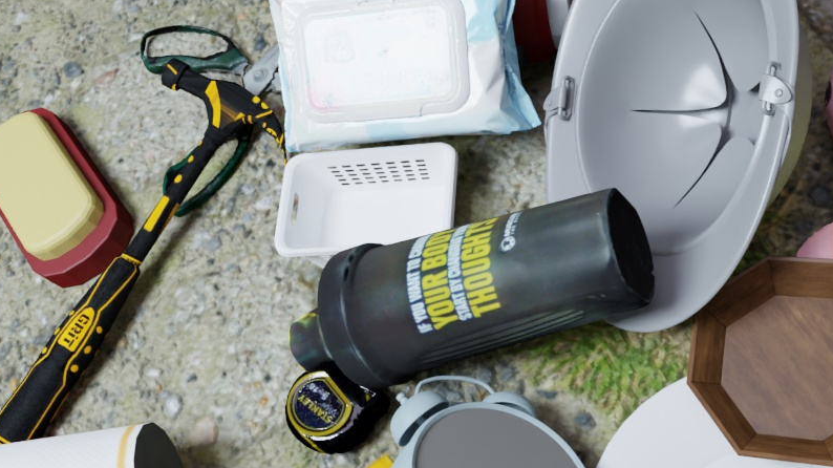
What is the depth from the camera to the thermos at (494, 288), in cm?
59.8
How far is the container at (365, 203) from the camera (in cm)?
69.0
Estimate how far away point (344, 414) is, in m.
0.631
